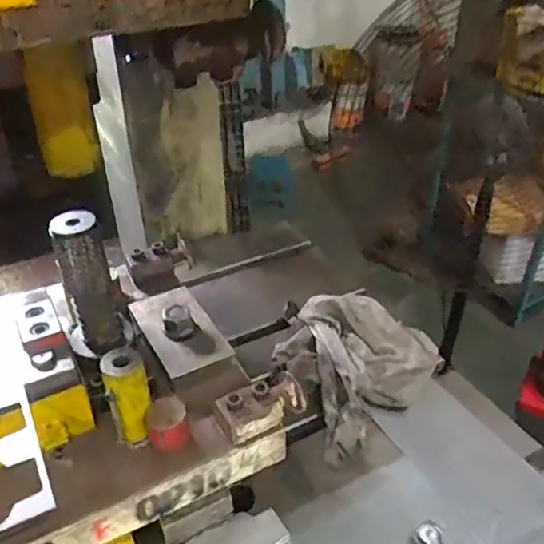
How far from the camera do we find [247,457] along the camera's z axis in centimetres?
59.6

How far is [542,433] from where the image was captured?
1.179 m

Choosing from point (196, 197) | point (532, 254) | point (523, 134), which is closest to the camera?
point (196, 197)

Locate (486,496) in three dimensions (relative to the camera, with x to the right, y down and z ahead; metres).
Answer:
(0.262, 0.273, 0.697)

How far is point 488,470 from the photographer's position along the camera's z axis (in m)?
0.721

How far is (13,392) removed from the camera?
0.534m

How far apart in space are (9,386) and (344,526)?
394 mm

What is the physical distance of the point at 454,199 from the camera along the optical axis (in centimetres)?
257.6

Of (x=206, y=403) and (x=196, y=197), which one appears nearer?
(x=206, y=403)

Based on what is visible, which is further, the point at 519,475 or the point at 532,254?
the point at 532,254

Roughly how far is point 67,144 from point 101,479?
32.9 cm

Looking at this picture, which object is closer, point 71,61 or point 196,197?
point 71,61

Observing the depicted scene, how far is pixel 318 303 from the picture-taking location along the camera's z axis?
0.874m

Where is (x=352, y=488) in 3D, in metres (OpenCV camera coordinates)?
(0.098, 0.263, 0.695)

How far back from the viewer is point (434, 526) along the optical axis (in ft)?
2.058

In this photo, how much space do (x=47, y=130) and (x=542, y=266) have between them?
97.54 inches

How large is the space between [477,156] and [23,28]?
1.289 metres

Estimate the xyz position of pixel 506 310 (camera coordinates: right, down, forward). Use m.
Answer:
(1.108, 0.181, 2.710)

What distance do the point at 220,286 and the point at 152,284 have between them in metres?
0.245

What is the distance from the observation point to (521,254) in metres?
2.478

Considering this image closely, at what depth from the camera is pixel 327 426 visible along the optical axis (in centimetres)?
75.8

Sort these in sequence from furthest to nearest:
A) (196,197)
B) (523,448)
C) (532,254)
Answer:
(532,254), (196,197), (523,448)
